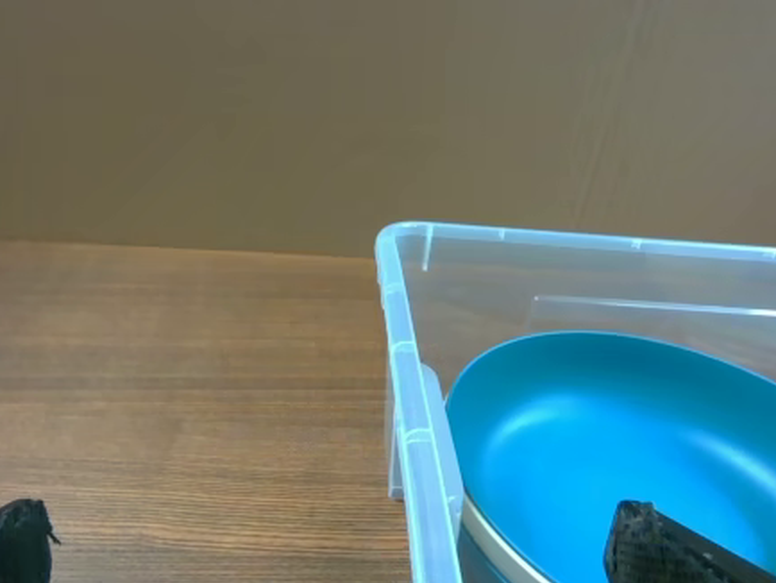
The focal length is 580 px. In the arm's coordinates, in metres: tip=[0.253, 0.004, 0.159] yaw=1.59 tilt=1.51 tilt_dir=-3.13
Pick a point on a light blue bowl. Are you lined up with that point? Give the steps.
Light blue bowl: at (603, 419)
Spot straight below the gripper: below the image
Gap right in the image: about 0.168 m
Gap up in the image: about 0.200 m
Image right, in the arm's axes = (cos(yaw), sin(yaw)) = (cos(1.59), sin(1.59)) = (-0.019, 1.000)
Image up, in the arm's axes = (-sin(yaw), cos(yaw)) = (-1.000, -0.019)
Move = gap right * image right + gap up * image up = 0.168 * (-0.019, 1.000) + 0.200 * (-1.000, -0.019) = (-0.203, 0.164) m
Target = tip + move = (0.253, 0.004) + (-0.203, 0.164) = (0.050, 0.168) m
Length of the move = sqrt((-0.203)^2 + 0.164^2) = 0.261 m
Lined up (within 0.02 m)? 0.261 >= 0.02, so no
